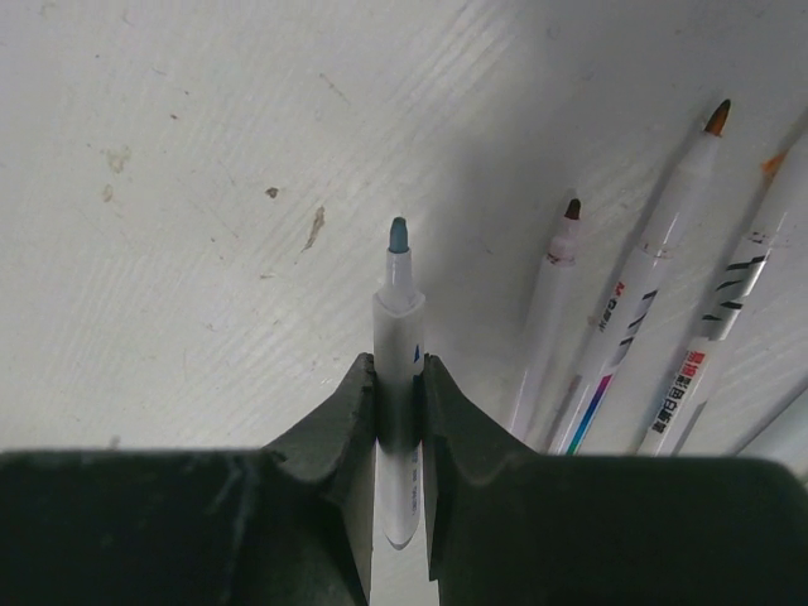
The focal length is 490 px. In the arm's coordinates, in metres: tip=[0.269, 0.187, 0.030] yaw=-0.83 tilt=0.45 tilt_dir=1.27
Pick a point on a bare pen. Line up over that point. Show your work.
Bare pen: pixel (400, 297)
Spot straight below the gripper: (401, 364)
Offset right in the image: about 0.002 m
Offset up in the image: about 0.029 m
Image right, in the arm's axes = (cos(yaw), sin(yaw)) = (cos(-0.83), sin(-0.83)) = (0.675, -0.738)
Image up, in the arm's axes = (-sin(yaw), cos(yaw)) = (0.738, 0.675)
Move = offset right * image right + offset up * image up = 0.002 * (0.675, -0.738) + 0.029 * (0.738, 0.675) = (0.023, 0.018) m
Goal = tip + move = (0.269, 0.187) + (0.023, 0.018) = (0.292, 0.205) m
Length of the move = sqrt(0.023^2 + 0.018^2) = 0.029 m
Lined up before moving (within 0.02 m)? 0.029 >= 0.02, so no
